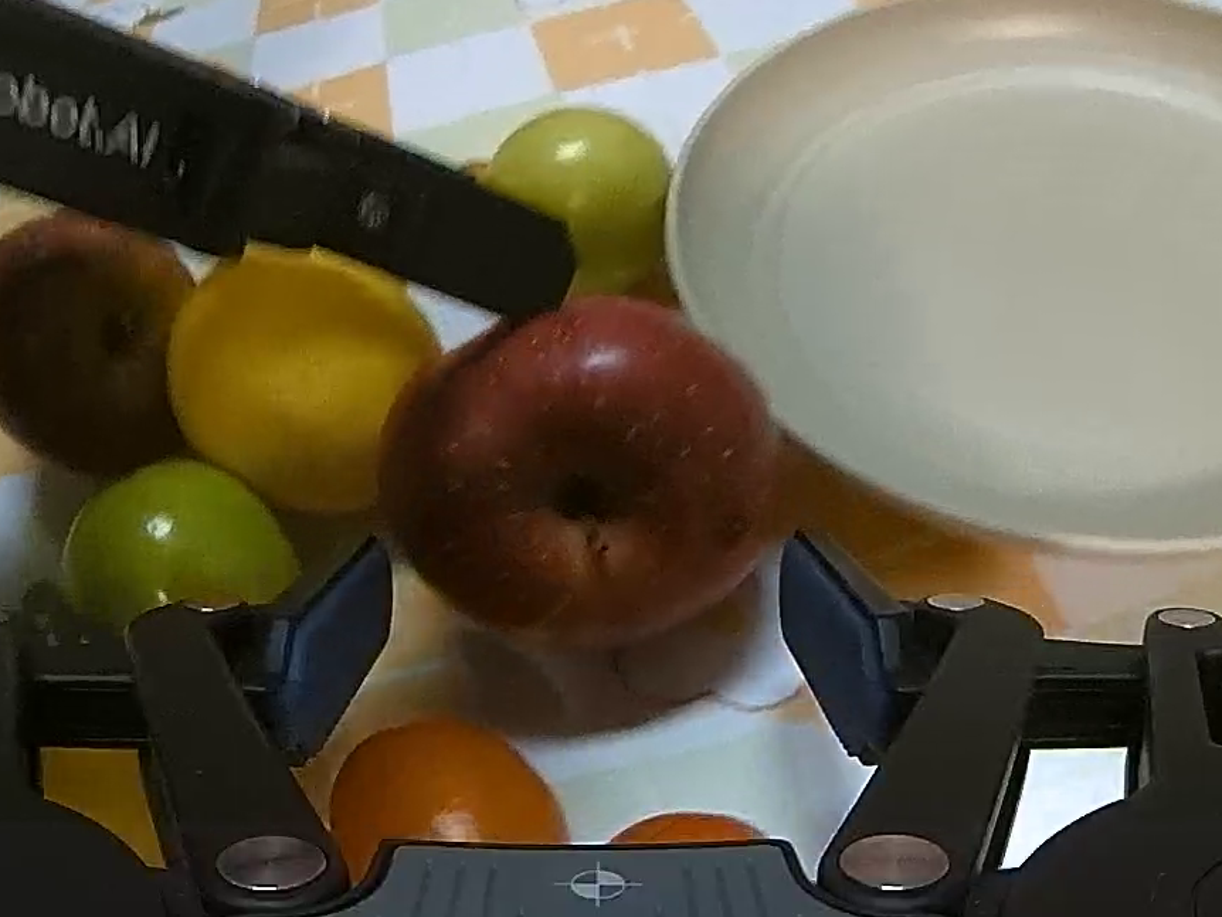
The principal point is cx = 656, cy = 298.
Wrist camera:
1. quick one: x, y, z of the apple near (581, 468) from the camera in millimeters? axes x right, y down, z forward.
(-1, 21, 139)
